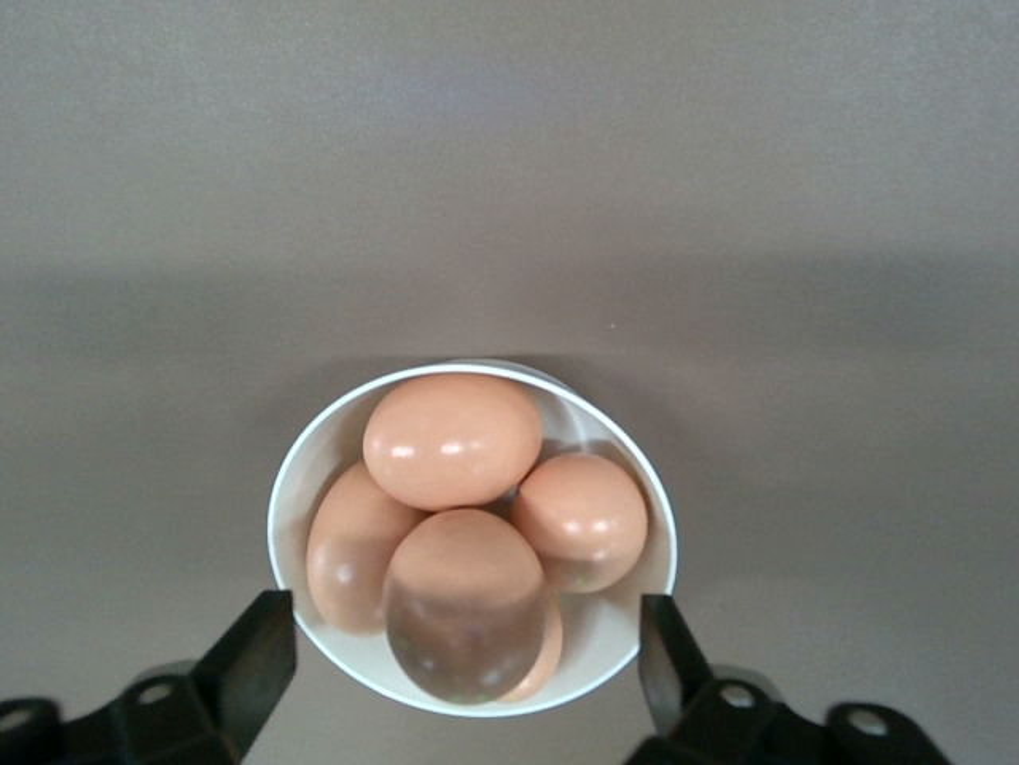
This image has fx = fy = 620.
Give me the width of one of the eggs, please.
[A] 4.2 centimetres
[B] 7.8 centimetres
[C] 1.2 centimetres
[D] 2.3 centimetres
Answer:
A
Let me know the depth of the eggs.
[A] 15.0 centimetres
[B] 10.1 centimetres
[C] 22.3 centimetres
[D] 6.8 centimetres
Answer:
A
